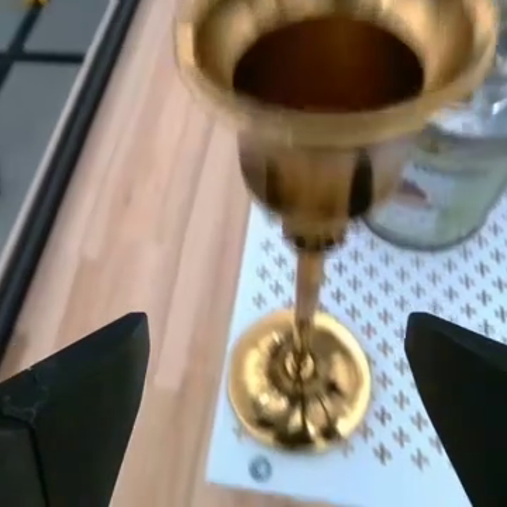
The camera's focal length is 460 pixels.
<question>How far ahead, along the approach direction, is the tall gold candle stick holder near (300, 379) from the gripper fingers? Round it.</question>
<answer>about 7 cm</answer>
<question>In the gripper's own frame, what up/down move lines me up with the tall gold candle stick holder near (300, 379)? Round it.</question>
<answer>down 6 cm</answer>
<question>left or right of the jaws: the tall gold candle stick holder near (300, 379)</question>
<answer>right</answer>
